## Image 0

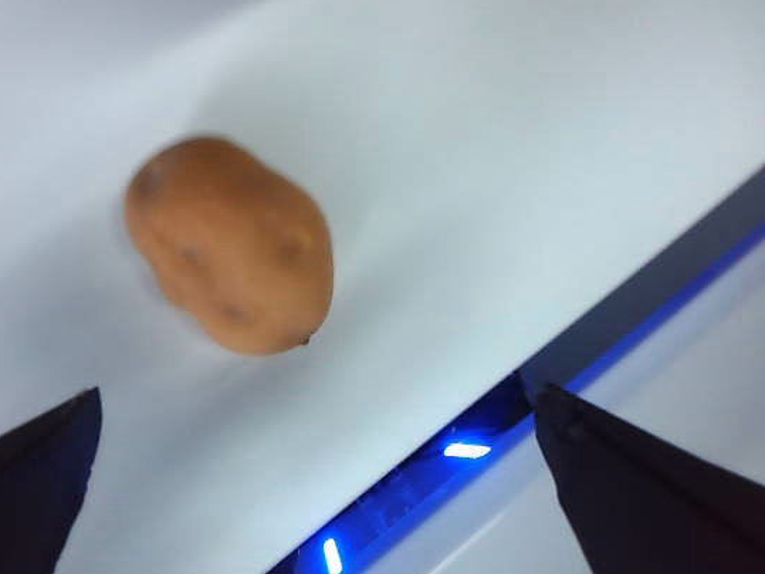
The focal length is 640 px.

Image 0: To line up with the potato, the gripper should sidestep left.
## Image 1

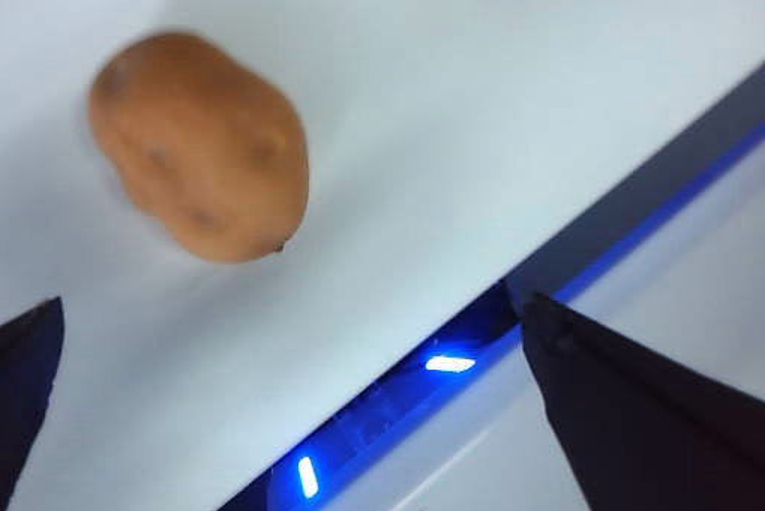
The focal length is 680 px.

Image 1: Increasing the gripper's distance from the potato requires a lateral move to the right.
